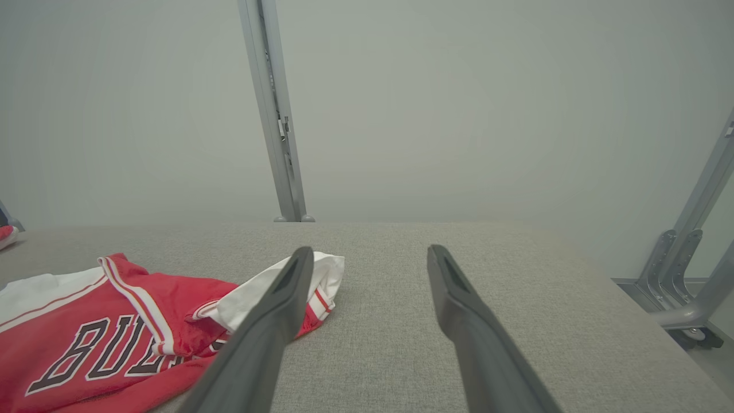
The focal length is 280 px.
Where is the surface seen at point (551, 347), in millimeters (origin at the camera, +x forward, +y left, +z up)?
(252, -168, -107)

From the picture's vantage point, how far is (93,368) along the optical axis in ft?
0.713

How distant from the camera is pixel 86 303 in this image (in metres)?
0.267

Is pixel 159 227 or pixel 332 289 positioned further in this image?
pixel 159 227

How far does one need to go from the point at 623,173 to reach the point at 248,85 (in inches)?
35.13

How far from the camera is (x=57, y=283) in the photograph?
0.334 m

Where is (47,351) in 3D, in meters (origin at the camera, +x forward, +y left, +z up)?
(0.224, 0.266, -0.103)

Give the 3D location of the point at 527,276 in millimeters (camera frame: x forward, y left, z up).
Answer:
(342, -196, -57)

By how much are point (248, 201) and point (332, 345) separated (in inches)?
25.23

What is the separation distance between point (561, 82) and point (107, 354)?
824 mm

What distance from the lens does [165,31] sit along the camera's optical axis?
0.603 metres

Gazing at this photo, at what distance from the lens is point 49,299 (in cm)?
30.8

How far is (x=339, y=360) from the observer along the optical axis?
240 mm

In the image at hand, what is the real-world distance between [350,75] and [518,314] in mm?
574

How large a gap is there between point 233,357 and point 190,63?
789mm

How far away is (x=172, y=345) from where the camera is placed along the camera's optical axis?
8.97 inches

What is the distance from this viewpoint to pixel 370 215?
782 mm

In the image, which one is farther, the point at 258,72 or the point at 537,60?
the point at 258,72

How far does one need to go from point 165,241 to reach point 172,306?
9.40 inches

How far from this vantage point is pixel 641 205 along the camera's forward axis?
0.673m

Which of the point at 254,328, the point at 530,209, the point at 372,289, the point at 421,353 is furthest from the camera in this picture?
the point at 530,209

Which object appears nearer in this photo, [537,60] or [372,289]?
[372,289]

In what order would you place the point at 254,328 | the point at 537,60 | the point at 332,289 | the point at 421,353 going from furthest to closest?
the point at 537,60
the point at 332,289
the point at 421,353
the point at 254,328
